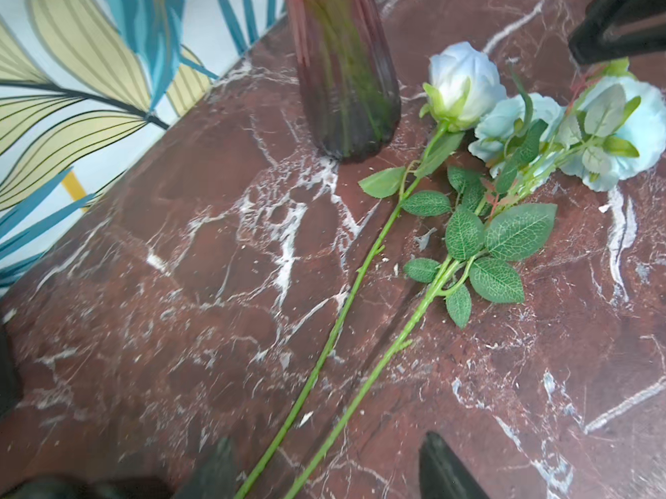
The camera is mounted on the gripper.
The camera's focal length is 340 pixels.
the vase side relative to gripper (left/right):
Right
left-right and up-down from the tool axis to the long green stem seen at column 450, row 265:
Right: 9.9 centimetres; down: 4.2 centimetres
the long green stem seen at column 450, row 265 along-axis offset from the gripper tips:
17.8 centimetres
